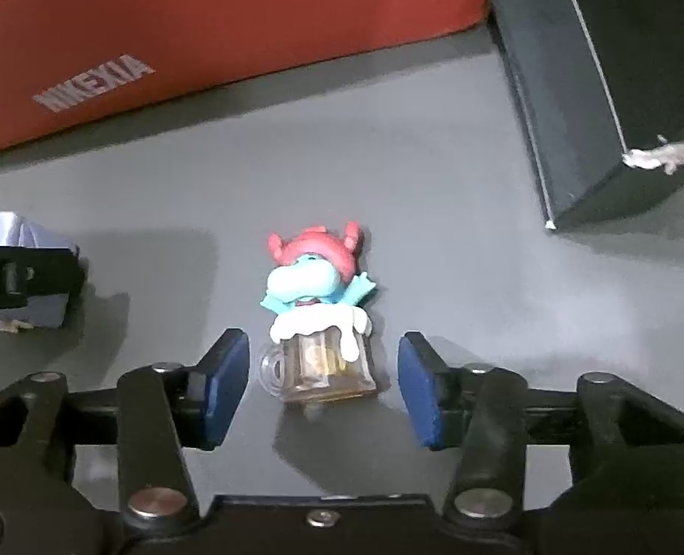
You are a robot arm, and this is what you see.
- Tell me whether the surface at (203, 199) is closer to the camera than the surface at (94, 550).
[1] Yes [2] No
- [2]
- Tell me whether the surface at (312, 360) is closer to the camera than the surface at (392, 125).
[1] Yes [2] No
- [1]
- Tell me whether the surface at (676, 328) is closer to the camera than the surface at (262, 41).
[1] No [2] Yes
- [2]
- depth from camera for the surface at (520, 111)
[1] 19.0 centimeters [2] 5.9 centimeters [3] 10.6 centimeters [4] 3.3 centimeters
- [1]
